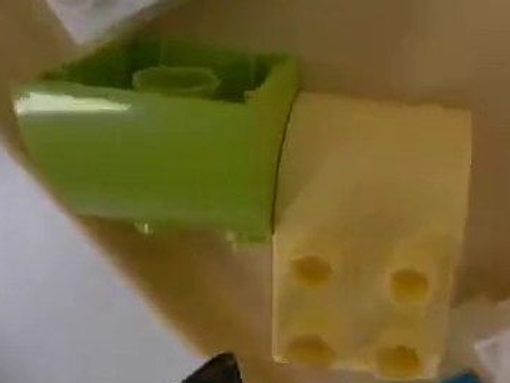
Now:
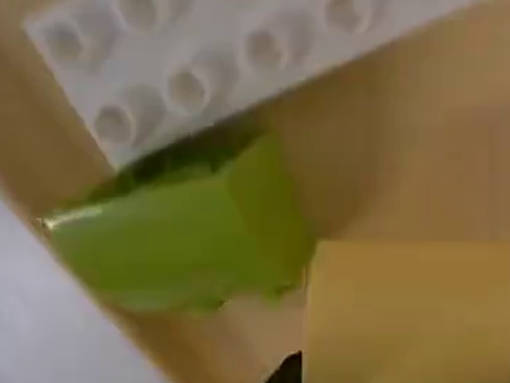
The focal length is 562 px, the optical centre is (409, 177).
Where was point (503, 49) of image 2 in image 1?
out of view
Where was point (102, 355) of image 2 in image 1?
[73, 264]
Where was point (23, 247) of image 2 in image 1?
out of view
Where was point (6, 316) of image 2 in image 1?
out of view
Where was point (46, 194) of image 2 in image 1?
out of view
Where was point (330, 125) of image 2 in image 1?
out of view
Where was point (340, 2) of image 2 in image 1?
out of view
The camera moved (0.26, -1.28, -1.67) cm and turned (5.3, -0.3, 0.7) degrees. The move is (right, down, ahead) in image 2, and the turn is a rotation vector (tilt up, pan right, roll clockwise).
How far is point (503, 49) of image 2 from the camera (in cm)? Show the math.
Match in image 1: out of view, so can't triangulate
Depth by eye ≈ 11.1 cm
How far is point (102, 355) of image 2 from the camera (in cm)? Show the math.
Match in image 1: (73, 264)
Lens distortion: small
Without the rotation = (73, 264) rotated by (-5.3, 0.3, -0.7) degrees = (72, 322)
Parallax in y = 322 - 355 = -33 px
Pixels from centre = 322 - 177 = 145 px
Depth = (focal length * move down - pixels from centre * move ahead) / parallax = (562 * (-1.28) - 145 * (-1.67)) / (-33) = (-719.36 - (-242.15)) / (-33) = -477.21 / (-33) = 14.5 cm
